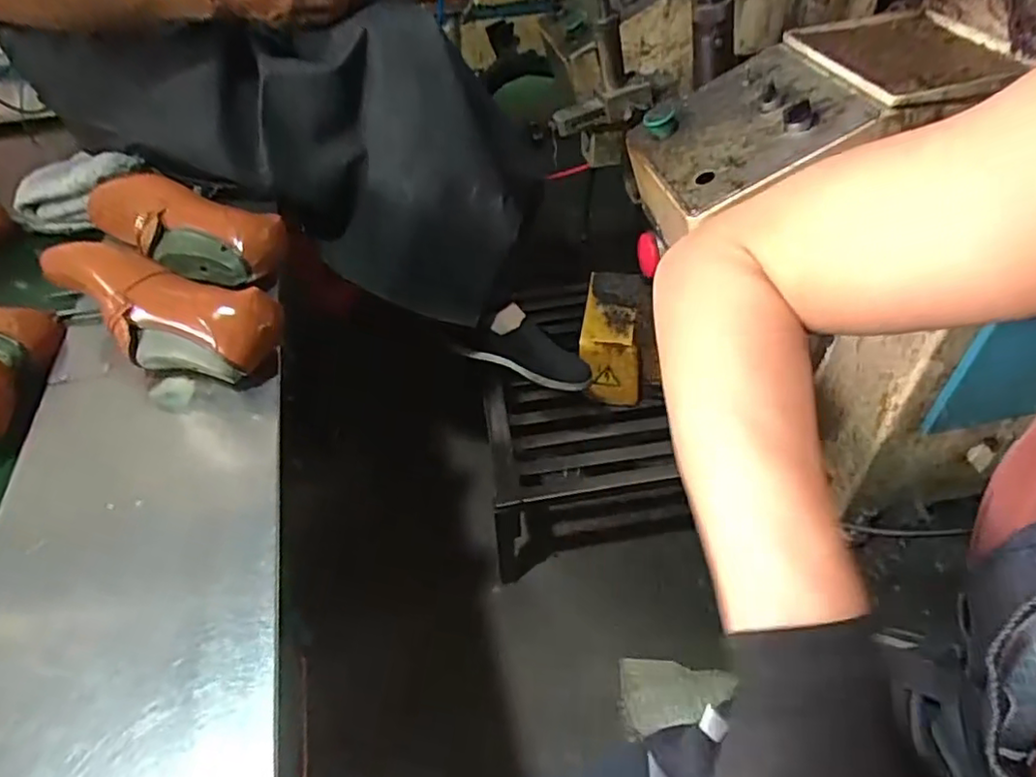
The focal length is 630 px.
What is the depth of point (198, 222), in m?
0.69
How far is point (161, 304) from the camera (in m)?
0.58
